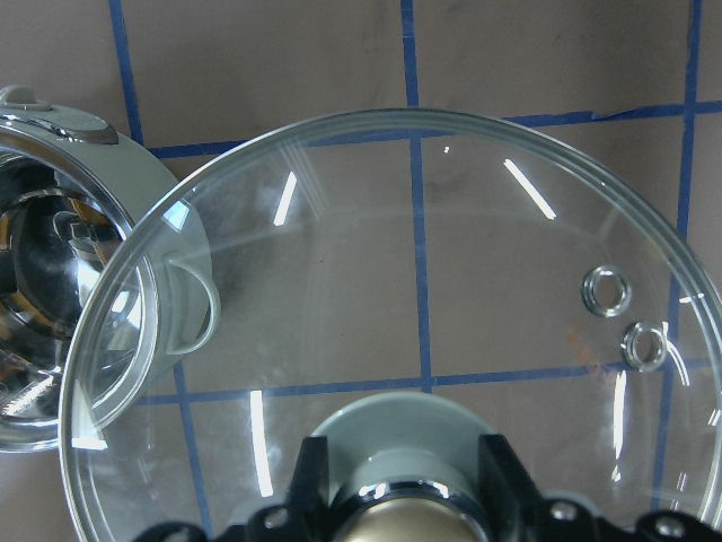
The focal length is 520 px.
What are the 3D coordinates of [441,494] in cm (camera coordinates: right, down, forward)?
(1.8, 5.6, 12.8)

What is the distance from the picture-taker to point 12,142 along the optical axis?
1.097 ft

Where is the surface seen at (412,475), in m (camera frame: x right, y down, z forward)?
(0.011, 0.053, 0.133)

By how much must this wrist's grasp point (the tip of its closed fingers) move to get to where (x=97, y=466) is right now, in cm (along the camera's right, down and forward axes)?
(-11.8, 1.9, 4.6)

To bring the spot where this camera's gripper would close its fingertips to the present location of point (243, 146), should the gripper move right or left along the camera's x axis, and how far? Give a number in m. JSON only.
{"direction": "left", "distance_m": 0.058}

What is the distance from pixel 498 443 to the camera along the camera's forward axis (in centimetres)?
14.6

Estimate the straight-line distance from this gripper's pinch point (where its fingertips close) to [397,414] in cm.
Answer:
1.7

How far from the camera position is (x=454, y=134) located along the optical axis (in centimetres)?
21.6

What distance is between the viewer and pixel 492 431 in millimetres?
152

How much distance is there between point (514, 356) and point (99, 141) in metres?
0.387

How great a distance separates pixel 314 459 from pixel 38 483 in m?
0.541

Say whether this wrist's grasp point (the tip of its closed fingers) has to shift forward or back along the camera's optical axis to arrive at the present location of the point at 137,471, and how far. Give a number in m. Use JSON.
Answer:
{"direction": "forward", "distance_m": 0.060}

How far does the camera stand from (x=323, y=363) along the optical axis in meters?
0.466

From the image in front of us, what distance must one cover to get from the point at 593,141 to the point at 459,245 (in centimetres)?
14.5

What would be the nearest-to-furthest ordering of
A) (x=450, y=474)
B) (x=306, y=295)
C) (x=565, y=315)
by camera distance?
(x=450, y=474) < (x=306, y=295) < (x=565, y=315)

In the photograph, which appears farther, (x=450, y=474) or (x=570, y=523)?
(x=450, y=474)

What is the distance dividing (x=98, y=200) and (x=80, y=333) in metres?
0.173

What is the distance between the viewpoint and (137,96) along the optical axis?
44.8cm

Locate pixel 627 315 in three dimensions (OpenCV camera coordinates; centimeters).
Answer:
(18.9, 3.5, 37.9)

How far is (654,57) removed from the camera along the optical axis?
0.432 meters

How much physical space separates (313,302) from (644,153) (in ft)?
1.029

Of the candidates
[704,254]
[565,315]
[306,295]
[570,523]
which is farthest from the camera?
[704,254]

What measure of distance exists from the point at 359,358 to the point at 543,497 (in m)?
0.371

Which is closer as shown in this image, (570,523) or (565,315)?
(570,523)

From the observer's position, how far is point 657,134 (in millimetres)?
448

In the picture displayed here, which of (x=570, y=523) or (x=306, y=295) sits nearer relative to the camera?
(x=570, y=523)

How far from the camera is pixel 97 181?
1.092 feet
